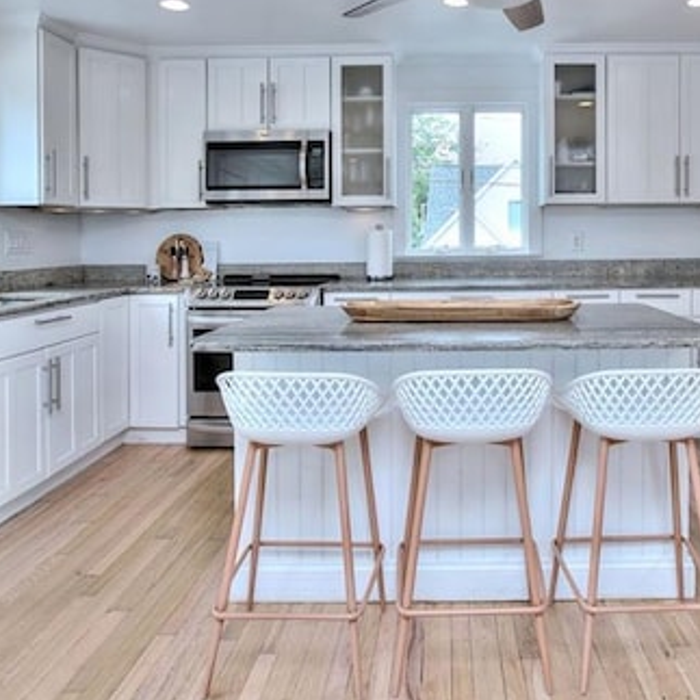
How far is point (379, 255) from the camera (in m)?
4.387
